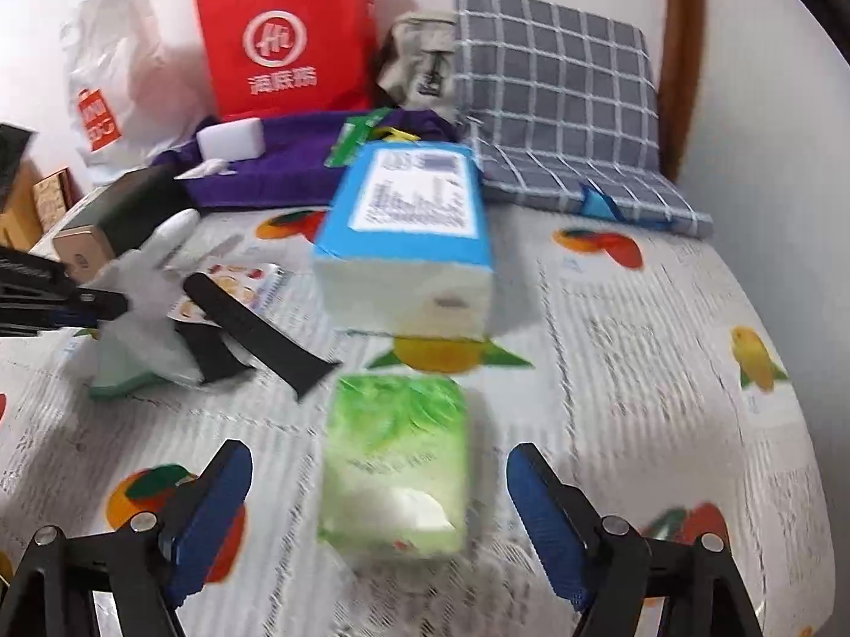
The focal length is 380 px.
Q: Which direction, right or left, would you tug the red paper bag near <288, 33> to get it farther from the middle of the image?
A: left
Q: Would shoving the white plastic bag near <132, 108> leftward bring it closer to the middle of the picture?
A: no
